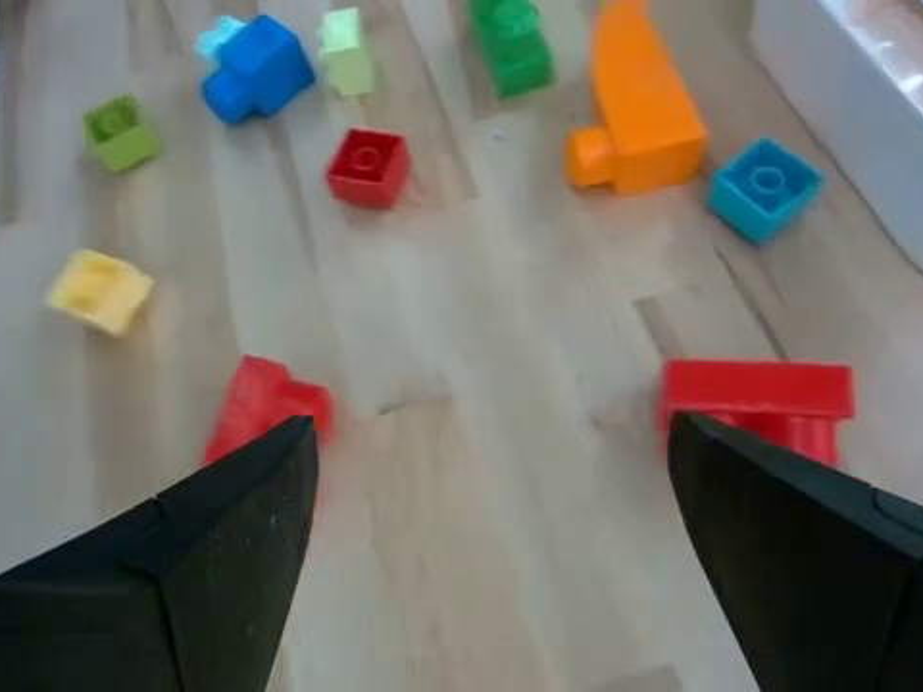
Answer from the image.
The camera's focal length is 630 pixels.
### If I poke the left side of the orange block at (641, 152), as seen in the image, does it move closer to the green block at (120, 135)?
no

### If the arm carries something sideways from the blue block at (766, 185) to the green block at (120, 135), which direction does it move across the picture, right or left?
left

